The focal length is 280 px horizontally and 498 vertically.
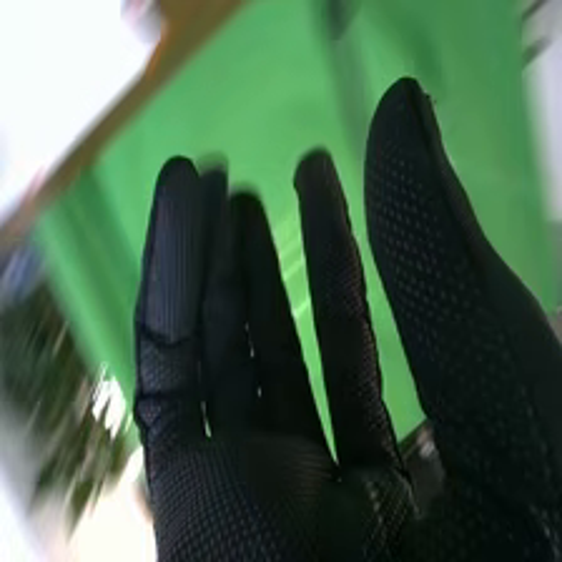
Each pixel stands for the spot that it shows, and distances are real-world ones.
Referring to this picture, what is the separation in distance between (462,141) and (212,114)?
1.058 meters

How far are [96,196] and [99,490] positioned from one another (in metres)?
2.185

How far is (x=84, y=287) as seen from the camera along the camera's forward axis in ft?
3.811

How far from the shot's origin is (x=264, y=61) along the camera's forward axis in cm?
108.5

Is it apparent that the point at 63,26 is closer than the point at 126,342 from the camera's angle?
Yes

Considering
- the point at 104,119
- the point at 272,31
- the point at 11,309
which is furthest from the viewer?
the point at 11,309

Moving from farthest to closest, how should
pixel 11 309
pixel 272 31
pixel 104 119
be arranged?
pixel 11 309 > pixel 272 31 > pixel 104 119

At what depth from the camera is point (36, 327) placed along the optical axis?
7.912 feet

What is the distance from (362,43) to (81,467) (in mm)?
3013

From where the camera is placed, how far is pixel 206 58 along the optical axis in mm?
1089

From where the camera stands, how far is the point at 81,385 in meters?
2.525

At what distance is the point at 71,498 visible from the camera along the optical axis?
2.565m

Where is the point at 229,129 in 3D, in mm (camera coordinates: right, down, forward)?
(-216, -336, 1128)

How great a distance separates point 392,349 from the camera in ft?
4.234

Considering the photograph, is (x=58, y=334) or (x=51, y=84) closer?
(x=51, y=84)

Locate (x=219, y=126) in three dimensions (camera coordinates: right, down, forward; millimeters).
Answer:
(-256, -341, 1127)

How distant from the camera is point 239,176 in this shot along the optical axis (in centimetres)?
115.8

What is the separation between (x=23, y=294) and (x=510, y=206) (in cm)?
341.4

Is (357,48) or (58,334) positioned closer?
(357,48)

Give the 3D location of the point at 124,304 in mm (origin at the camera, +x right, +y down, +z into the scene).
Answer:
(-679, 62, 1200)

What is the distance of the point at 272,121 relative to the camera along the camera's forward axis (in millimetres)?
1119

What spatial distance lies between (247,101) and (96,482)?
263.9 centimetres

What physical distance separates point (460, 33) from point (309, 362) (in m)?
0.994
